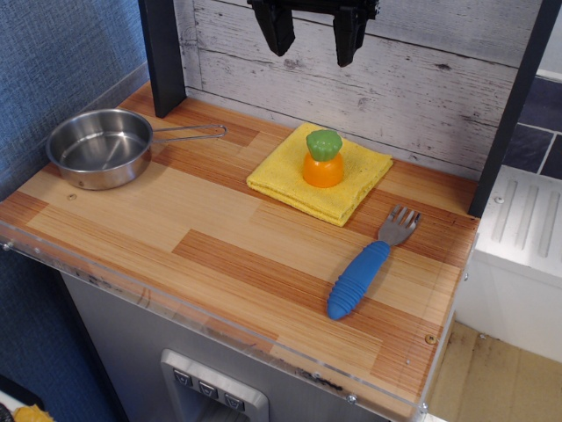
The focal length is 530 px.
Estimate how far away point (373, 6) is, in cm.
36.6
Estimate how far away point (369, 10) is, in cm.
36.5
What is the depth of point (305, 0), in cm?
38.2
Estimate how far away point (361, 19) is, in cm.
38.1
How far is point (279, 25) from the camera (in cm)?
41.2
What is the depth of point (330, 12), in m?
0.381
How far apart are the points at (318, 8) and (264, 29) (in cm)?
4.8
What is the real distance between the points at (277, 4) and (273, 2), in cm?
0.4
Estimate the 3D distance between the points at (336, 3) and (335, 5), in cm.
0.2
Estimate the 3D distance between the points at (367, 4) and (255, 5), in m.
0.084
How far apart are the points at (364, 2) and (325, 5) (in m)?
0.029
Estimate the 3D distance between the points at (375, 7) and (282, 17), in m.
0.077
